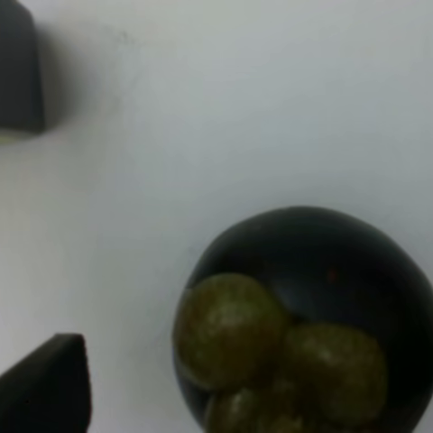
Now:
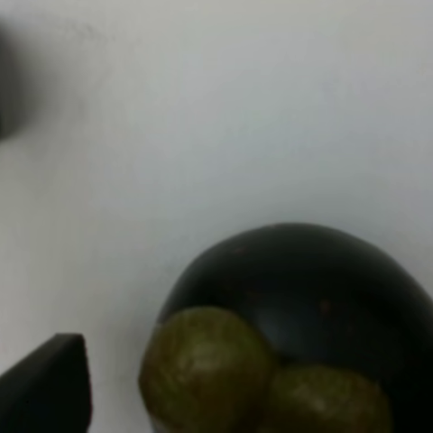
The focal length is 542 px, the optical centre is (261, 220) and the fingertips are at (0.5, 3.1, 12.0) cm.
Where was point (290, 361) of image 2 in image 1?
[301, 321]
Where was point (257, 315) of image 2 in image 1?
[273, 282]
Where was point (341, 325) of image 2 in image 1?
[343, 291]
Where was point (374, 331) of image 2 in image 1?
[372, 297]
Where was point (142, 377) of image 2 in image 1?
[176, 333]
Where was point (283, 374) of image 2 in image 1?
[295, 330]
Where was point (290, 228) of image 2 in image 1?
[300, 211]
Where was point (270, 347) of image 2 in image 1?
[284, 308]
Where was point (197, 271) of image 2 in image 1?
[220, 245]
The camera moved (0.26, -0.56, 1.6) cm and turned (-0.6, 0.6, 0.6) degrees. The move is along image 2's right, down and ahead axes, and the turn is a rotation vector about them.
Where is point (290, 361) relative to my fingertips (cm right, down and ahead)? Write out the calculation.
Match in image 1: (301, 321)
Lens distortion: small
Without the rotation = (301, 321) rotated by (0.6, -0.6, -0.6) degrees = (296, 315)
Disparity in y = 315 - 361 = -46 px
Pixels from centre = 315 - 220 = 95 px
Depth = (focal length * move down - pixels from centre * move ahead) / disparity = (542 * (-0.56) - 95 * 1.6) / (-46) = (-303.52 - 152) / (-46) = -455.52 / (-46) = 9.9 cm
Right of the camera = (x - centre x) * depth / focal length = (290 - 261) * 9.9 / 542 = 0.5 cm
Down from the camera = (y - centre y) * depth / focal length = (361 - 220) * 9.9 / 542 = 2.6 cm
From the fingertips = (right, down, depth) - fingertips = (0.5, 2.6, 9.9) - (0.5, 3.1, 12.0) = (0.0, -0.5, -2.1) cm
Between the fingers? maybe
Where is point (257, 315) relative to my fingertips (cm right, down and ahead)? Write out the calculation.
Match in image 1: (273, 282)
Lens distortion: small
Without the rotation = (273, 282) rotated by (0.6, -0.6, -0.6) degrees = (268, 276)
Disparity in y = 276 - 315 = -39 px
Pixels from centre = 276 - 220 = 56 px
Depth = (focal length * move down - pixels from centre * move ahead) / disparity = (542 * (-0.56) - 56 * 1.6) / (-39) = (-303.52 - 89.6) / (-39) = -393.12 / (-39) = 10.1 cm
Right of the camera = (x - centre x) * depth / focal length = (257 - 261) * 10.1 / 542 = -0.1 cm
Down from the camera = (y - centre y) * depth / focal length = (315 - 220) * 10.1 / 542 = 1.8 cm
From the fingertips = (right, down, depth) - fingertips = (-0.1, 1.8, 10.1) - (0.5, 3.1, 12.0) = (-0.6, -1.3, -1.9) cm
Between the fingers? no
